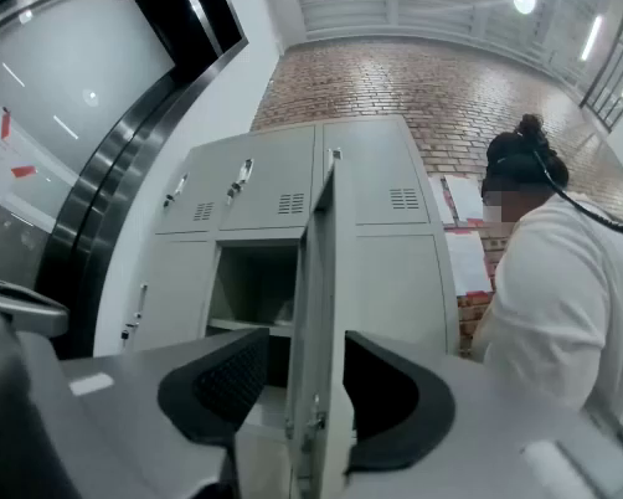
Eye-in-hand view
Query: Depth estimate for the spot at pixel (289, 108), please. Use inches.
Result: 55.3 inches
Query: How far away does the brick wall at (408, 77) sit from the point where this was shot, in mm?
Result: 1423 millimetres
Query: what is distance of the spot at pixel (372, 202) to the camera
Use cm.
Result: 45.8 centimetres
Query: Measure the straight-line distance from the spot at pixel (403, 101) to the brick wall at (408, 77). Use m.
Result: 0.623 metres
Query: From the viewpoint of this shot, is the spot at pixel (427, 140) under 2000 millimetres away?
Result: yes
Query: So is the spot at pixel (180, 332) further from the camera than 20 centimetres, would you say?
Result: yes
